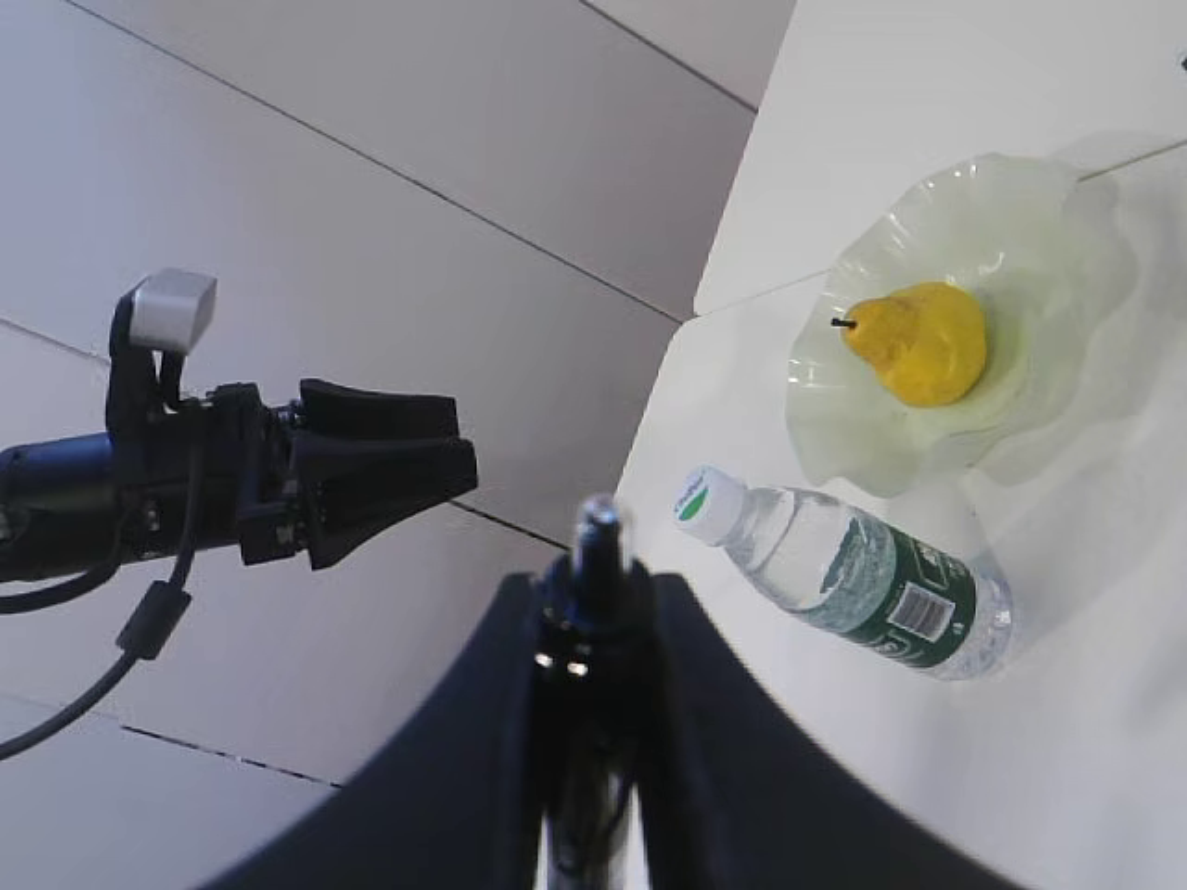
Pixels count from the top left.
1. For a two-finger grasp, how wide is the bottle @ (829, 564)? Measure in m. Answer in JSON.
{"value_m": 0.057}
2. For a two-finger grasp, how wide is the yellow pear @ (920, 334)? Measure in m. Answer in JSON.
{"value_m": 0.068}
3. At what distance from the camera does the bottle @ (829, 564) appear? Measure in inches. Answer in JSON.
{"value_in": 16.2}
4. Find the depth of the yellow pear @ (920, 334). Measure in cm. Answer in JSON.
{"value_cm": 51.7}
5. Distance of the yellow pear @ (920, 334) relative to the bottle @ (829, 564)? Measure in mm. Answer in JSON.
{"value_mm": 173}
